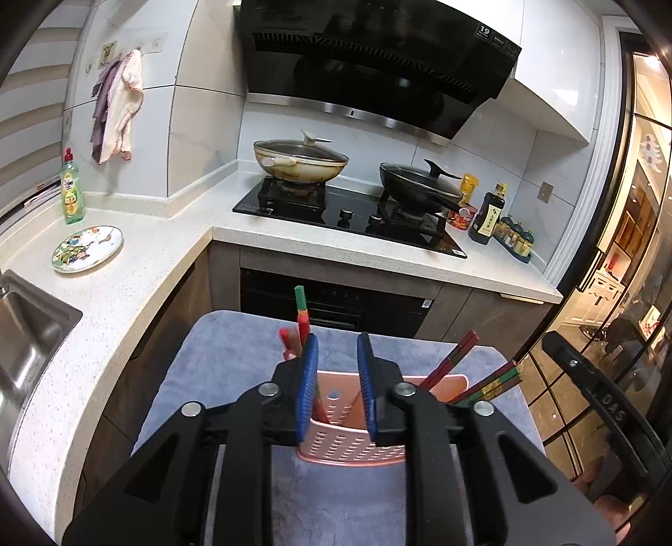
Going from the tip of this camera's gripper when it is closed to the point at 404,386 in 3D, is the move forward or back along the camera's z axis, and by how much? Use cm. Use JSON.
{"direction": "back", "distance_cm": 4.9}

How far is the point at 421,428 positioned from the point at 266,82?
1.11 meters

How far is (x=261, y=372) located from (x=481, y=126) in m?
1.32

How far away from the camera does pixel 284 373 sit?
9.5 centimetres

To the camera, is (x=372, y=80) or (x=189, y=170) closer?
(x=189, y=170)

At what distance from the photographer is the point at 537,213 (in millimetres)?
969

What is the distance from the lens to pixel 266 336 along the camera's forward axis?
17.50 inches

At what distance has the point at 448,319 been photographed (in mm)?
817

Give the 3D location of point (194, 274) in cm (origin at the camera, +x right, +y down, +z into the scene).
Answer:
(-34.7, 0.4, 56.2)

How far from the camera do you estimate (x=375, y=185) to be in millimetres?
1125

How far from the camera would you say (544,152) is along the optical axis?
35.27 inches

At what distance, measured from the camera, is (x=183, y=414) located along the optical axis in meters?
0.06

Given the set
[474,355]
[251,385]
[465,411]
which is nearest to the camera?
[465,411]

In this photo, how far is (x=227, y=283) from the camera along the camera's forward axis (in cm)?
71.6

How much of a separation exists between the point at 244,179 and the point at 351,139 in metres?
0.49

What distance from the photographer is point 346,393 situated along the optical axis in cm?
26.5

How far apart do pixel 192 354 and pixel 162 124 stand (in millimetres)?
536

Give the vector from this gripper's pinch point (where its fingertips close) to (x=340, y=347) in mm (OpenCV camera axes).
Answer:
(7, 103, 326)

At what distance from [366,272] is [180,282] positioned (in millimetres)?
469

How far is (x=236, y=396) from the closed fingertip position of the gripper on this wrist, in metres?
0.29

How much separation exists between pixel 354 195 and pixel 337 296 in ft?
1.65

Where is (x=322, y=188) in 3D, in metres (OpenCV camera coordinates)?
(-0.054, -0.322, 0.956)

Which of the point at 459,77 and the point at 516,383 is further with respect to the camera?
the point at 459,77

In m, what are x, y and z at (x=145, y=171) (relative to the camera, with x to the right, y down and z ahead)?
(-0.504, -0.267, 0.505)

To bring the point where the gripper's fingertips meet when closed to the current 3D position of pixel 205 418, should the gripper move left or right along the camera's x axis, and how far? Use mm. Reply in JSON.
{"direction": "left", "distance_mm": 43}

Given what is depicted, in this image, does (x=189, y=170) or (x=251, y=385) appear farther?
(x=189, y=170)

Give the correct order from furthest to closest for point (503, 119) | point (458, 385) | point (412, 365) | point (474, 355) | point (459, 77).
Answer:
point (503, 119) > point (459, 77) > point (474, 355) > point (412, 365) > point (458, 385)
